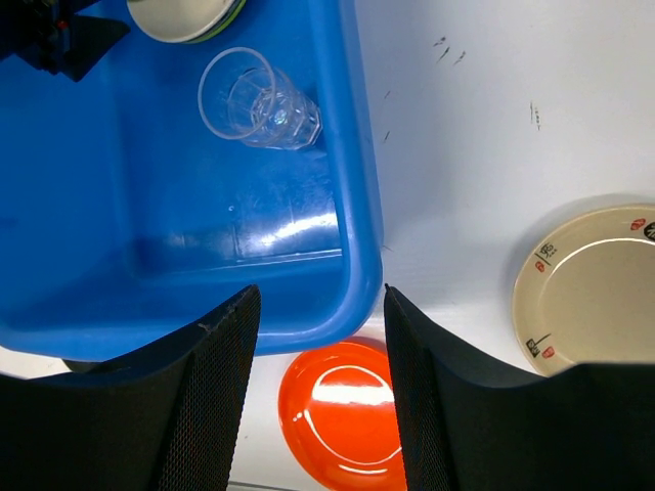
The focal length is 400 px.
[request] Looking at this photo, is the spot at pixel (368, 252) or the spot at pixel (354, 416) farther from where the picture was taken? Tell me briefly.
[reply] The spot at pixel (354, 416), it's more distant.
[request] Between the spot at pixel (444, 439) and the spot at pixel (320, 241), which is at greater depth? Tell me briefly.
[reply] It's the spot at pixel (320, 241).
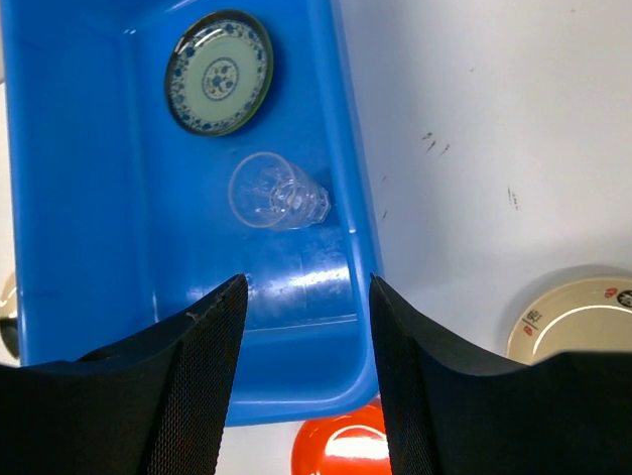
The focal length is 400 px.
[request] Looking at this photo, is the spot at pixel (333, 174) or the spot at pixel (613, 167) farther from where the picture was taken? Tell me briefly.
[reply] The spot at pixel (613, 167), it's more distant.
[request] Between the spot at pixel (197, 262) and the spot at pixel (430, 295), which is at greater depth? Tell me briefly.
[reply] It's the spot at pixel (197, 262).
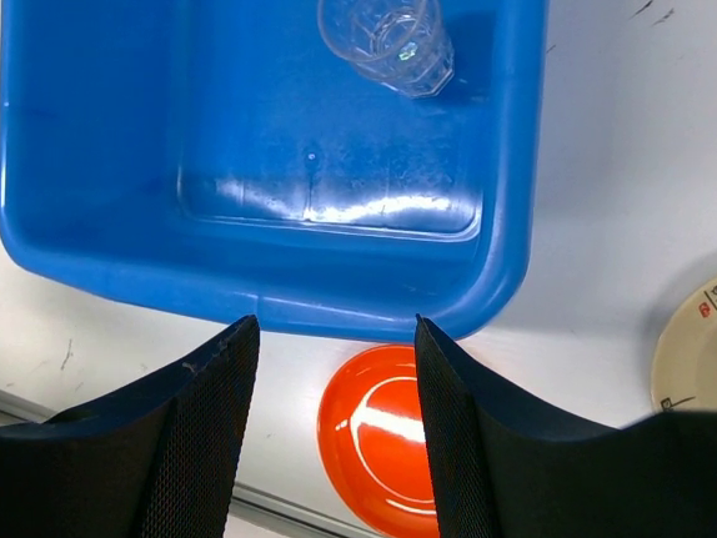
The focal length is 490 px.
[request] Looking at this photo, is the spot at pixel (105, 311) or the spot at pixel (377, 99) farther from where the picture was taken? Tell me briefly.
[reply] The spot at pixel (105, 311), it's more distant.
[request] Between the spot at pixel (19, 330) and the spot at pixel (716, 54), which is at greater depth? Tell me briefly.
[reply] It's the spot at pixel (19, 330).
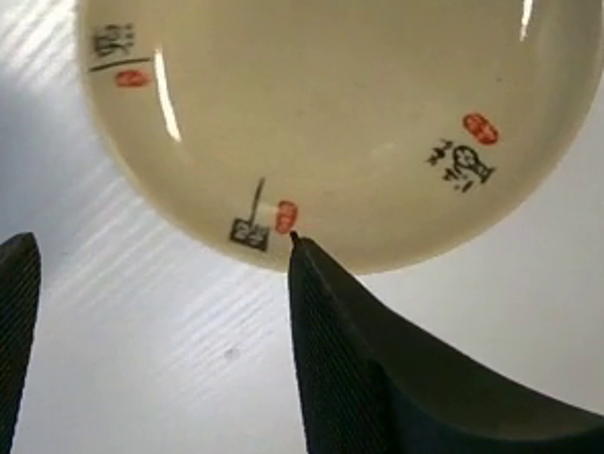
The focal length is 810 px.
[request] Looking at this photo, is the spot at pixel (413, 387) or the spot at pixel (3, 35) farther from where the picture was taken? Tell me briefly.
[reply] The spot at pixel (3, 35), it's more distant.
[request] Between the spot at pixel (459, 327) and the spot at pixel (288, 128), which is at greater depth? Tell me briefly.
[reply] It's the spot at pixel (459, 327).
